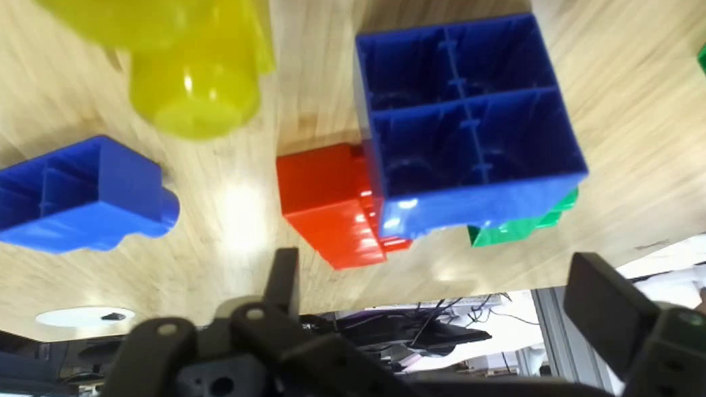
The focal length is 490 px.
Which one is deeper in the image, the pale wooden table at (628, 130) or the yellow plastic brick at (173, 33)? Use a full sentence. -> Out of the yellow plastic brick at (173, 33) and the pale wooden table at (628, 130), the one further from the camera is the pale wooden table.
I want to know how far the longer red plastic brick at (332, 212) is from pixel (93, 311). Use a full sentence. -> In the real scene, the longer red plastic brick at (332, 212) and pixel (93, 311) are separated by 37.3 centimetres, point to point.
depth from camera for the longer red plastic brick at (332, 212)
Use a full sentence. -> The longer red plastic brick at (332, 212) lies at roughly 23.8 centimetres from the camera.
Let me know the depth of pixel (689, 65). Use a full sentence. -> The camera's distance to pixel (689, 65) comes out to 21.6 centimetres.
